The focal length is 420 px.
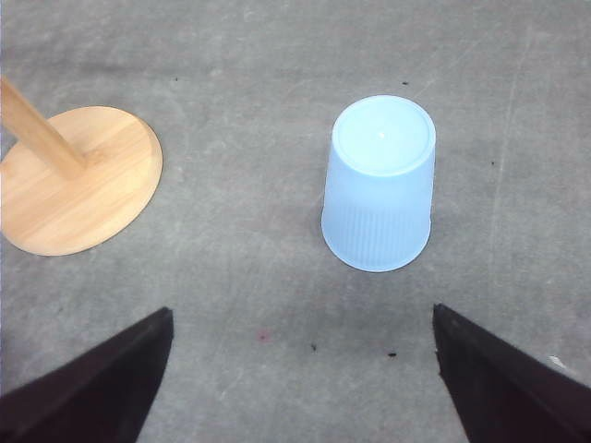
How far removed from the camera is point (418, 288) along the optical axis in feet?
0.983

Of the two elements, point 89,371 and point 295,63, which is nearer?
point 89,371

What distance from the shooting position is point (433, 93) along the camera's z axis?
1.252 ft

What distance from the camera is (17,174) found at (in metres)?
0.370

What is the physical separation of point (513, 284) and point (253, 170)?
0.725 ft

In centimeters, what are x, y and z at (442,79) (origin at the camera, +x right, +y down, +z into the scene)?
(12.9, -13.0, 38.8)

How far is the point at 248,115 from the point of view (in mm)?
391

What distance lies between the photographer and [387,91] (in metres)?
0.388

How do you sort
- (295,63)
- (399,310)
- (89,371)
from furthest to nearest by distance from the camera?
(295,63)
(399,310)
(89,371)

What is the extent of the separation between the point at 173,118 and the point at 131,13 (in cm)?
17.6

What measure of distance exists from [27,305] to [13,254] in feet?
0.167

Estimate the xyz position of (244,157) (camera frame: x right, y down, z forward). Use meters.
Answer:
(-0.052, -0.056, 0.369)

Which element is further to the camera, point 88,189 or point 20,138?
point 88,189

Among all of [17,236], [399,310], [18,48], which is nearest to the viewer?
[399,310]

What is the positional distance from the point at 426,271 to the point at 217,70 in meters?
0.284

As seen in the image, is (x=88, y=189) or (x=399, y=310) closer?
(x=399, y=310)

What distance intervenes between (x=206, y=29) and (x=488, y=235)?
1.164 feet

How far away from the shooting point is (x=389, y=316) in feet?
0.961

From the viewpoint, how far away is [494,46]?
40.1cm

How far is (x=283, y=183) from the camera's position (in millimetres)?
353

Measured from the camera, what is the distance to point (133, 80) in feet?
1.404

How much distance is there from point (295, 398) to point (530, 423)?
214 millimetres

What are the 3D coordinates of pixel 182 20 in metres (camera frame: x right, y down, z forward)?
(-0.134, -0.221, 0.465)
